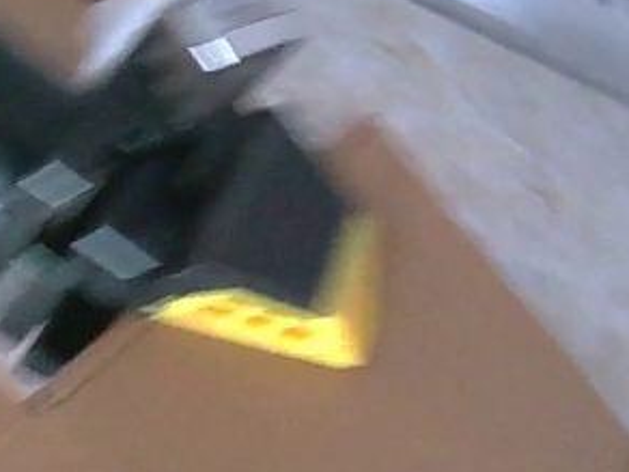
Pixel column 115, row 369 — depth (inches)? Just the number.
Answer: 7.7
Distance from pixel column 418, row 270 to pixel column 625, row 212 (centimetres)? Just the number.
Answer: 26.1
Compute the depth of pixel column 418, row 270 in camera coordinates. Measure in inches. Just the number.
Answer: 10.6
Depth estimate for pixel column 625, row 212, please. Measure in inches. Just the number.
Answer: 19.3
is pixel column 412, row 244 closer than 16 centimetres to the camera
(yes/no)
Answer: No.
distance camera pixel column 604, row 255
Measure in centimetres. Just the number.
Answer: 46.2
